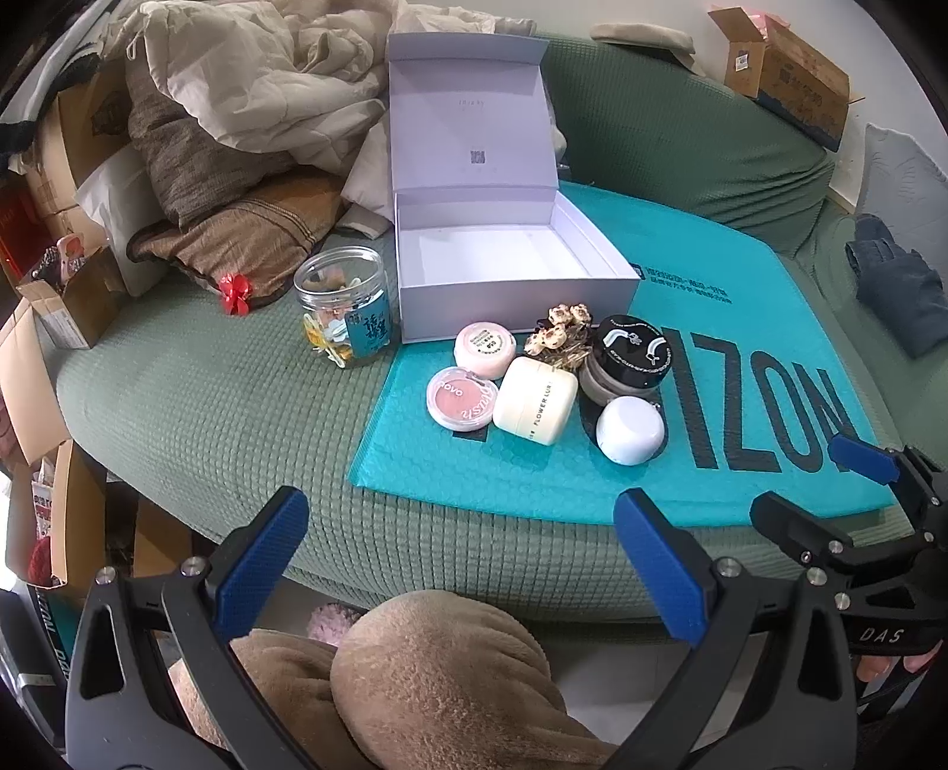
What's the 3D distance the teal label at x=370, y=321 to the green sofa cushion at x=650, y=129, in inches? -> About 25.8 in.
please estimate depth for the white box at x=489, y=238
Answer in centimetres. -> It's about 43.0 cm away.
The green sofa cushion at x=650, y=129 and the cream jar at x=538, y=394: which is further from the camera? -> Farther: the green sofa cushion
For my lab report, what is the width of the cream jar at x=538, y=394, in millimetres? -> Close to 46 mm.
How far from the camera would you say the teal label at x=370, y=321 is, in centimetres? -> Looks like 27.5 cm.
